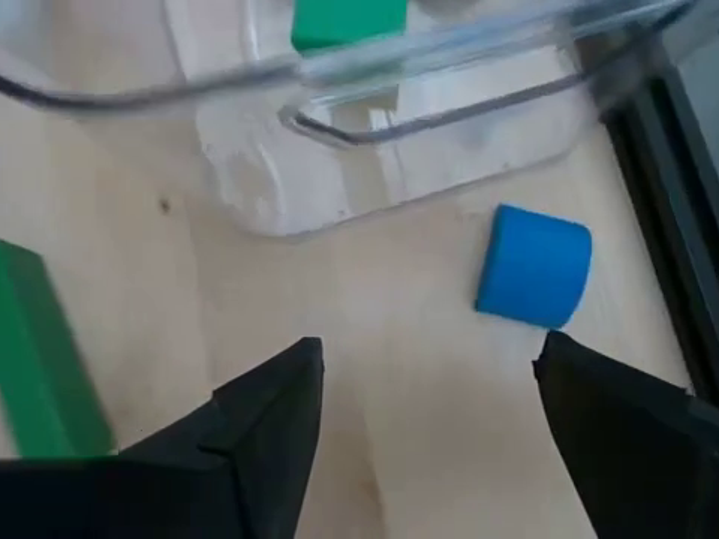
distance camera point column 454, row 279
Use millimetres. Number only.
=> 168
Give me the range from the camera to point column 605, row 363. Use millimetres. Number only.
=> 86
Work out how far point column 643, row 129 is from the camera's viewpoint. Use millimetres. Number only.
=> 164
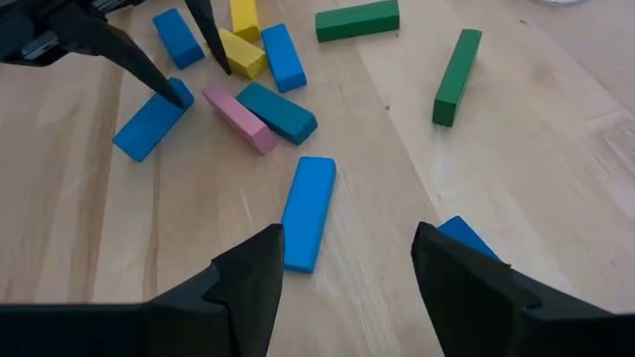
distance camera point column 537, row 294
Use millimetres. Number only.
=> 63
Give me the range from the camera to point column 487, row 203. Use millimetres. Number only.
=> 203
Work out how far point column 305, row 302 is from the camera's viewpoint. Use millimetres. Number only.
=> 197
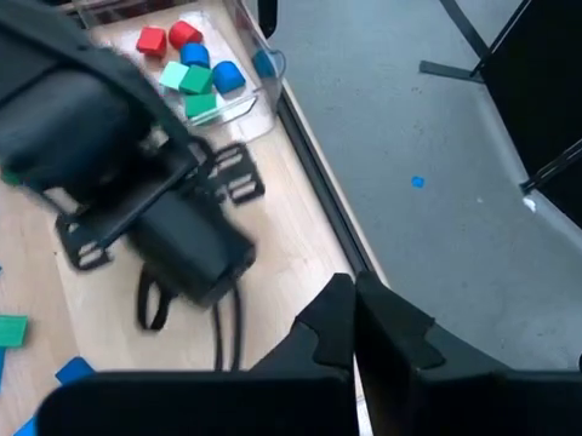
distance camera point column 511, row 250
Use millimetres. Number only.
=> 1347
Give me the range from the camera to point column 136, row 200. Use millimetres. Number only.
=> 223
Work out how far point column 519, row 198 is from the camera's viewpoint. Use millimetres. Number only.
=> 1416
